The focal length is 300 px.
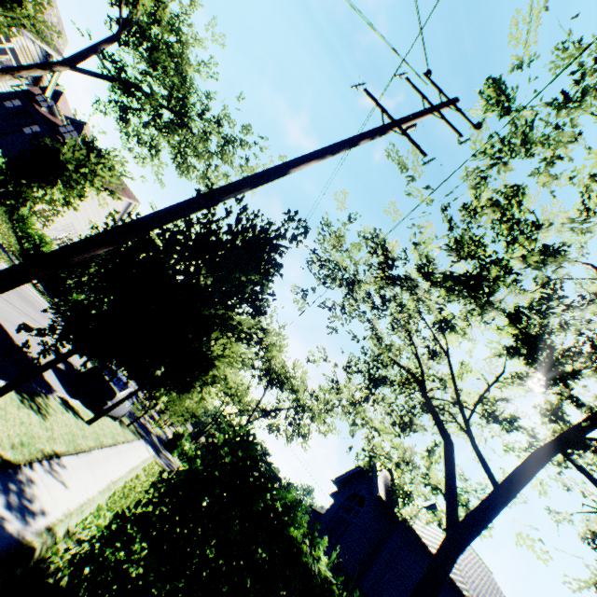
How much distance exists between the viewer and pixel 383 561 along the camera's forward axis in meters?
13.7

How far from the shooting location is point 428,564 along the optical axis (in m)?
6.83

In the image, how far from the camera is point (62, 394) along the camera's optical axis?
10.6 metres

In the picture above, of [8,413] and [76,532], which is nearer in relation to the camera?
[76,532]

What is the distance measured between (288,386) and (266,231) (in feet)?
118

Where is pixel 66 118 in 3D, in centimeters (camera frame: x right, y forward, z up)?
(-2614, 3366, 2035)

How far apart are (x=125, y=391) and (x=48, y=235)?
3075 cm

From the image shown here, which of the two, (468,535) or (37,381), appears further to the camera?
(37,381)

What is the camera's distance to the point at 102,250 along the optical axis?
11.7 feet

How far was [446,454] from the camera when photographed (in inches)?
342

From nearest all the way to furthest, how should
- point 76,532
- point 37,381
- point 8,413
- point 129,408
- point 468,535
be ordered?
point 76,532
point 8,413
point 468,535
point 37,381
point 129,408

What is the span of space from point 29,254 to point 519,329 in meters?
32.1

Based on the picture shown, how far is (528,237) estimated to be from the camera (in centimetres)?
823

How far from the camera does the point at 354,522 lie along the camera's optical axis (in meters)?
15.1

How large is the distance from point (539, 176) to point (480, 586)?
21.5m

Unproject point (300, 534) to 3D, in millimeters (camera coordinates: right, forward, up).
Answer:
(38, 4863, -3853)

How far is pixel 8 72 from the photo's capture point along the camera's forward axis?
14.8 m

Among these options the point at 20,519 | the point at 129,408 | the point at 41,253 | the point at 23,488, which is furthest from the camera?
the point at 41,253

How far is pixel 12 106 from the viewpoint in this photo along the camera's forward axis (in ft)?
111

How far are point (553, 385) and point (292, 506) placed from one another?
7.89 meters

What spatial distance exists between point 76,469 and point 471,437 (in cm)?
979

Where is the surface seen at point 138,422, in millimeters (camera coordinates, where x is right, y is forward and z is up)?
(-12729, 23750, -9834)

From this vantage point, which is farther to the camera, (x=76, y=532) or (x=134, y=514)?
(x=76, y=532)
